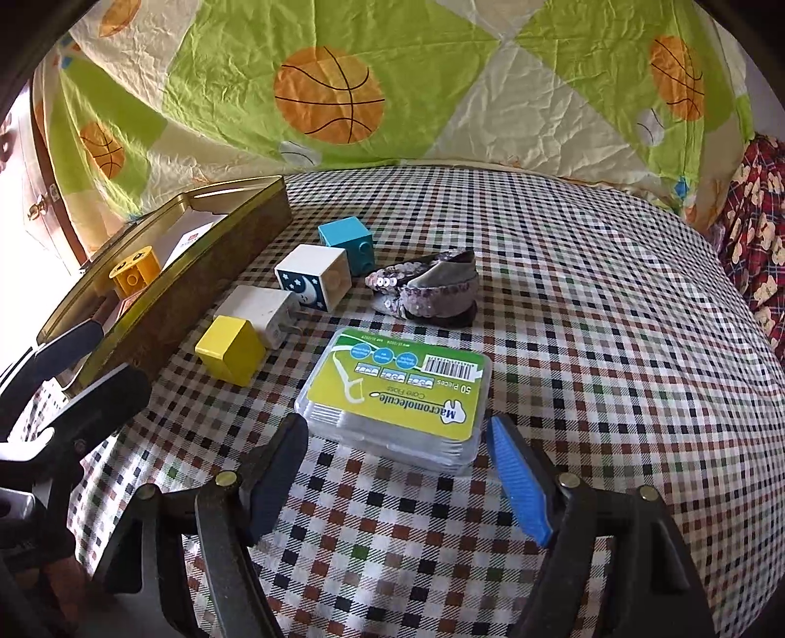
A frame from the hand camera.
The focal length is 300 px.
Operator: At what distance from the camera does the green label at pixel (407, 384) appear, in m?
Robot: 0.12
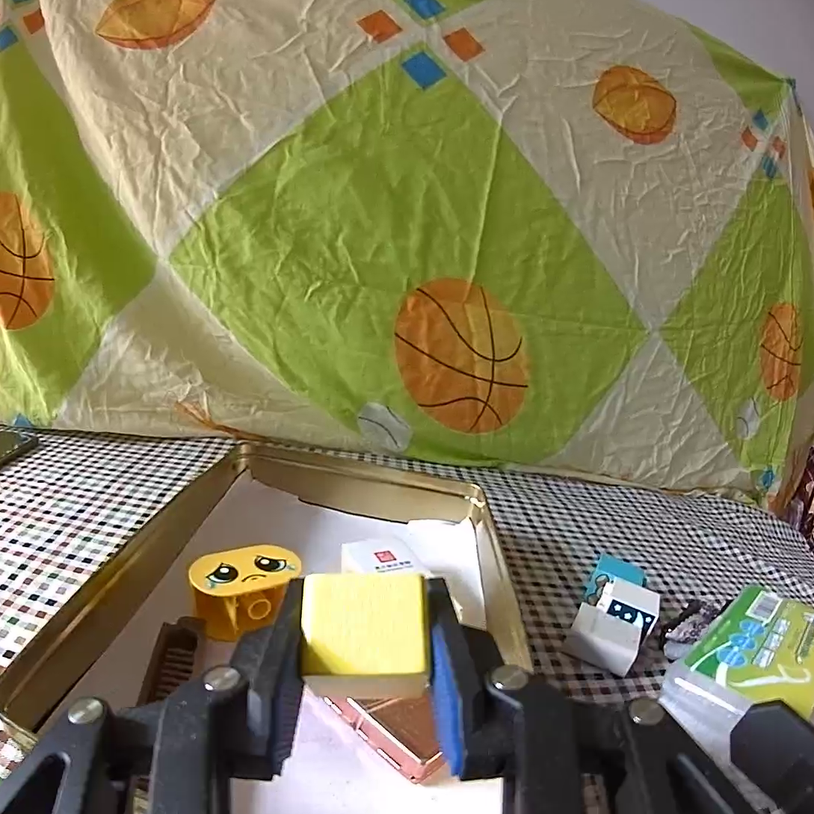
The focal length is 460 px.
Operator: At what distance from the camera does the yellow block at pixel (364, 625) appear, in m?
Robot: 0.10
